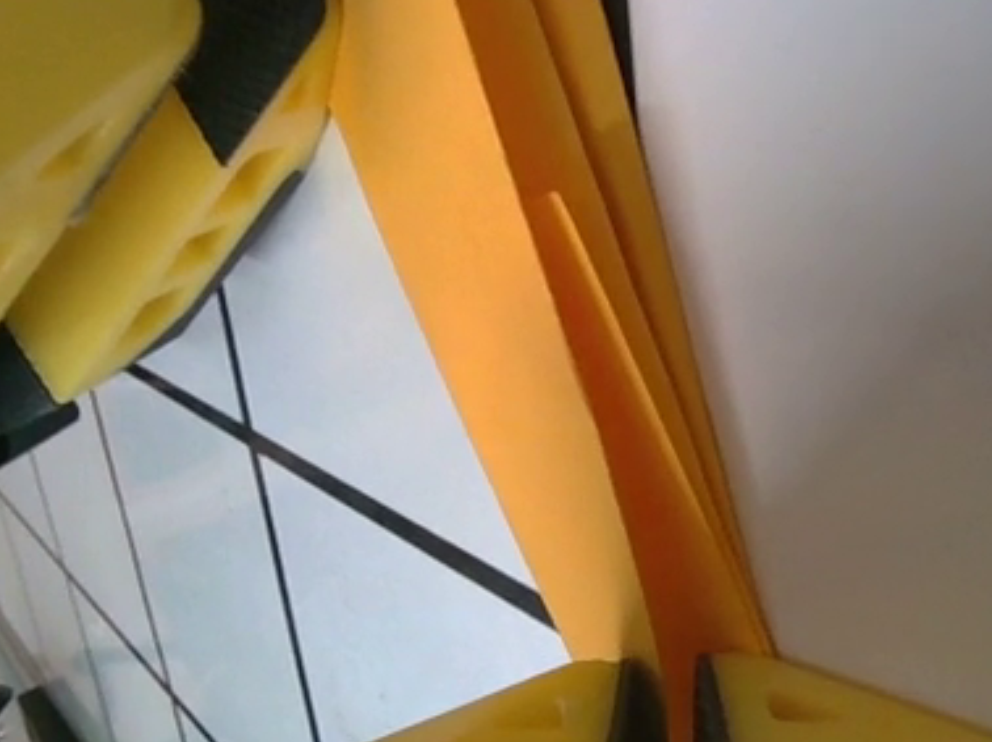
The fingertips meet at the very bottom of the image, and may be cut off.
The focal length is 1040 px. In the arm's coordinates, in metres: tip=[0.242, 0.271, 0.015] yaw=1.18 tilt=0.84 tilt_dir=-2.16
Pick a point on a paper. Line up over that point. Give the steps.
Paper: pixel (463, 213)
Where the gripper would land: (667, 710)
Gap right in the image ≈ -0.020 m
Gap up in the image ≈ 0.044 m
Image right, in the arm's axes = (cos(yaw), sin(yaw)) = (cos(1.18), sin(1.18)) = (0.381, 0.925)
Image up, in the arm's axes = (-sin(yaw), cos(yaw)) = (-0.925, 0.381)
Move = gap right * image right + gap up * image up = -0.020 * (0.381, 0.925) + 0.044 * (-0.925, 0.381) = (-0.048, -0.002) m
Target = tip + move = (0.242, 0.271) + (-0.048, -0.002) = (0.194, 0.269) m
Length of the move = sqrt((-0.048)^2 + (-0.002)^2) = 0.048 m
Lined up to begin with (within 0.02 m)? 0.048 >= 0.02, so no
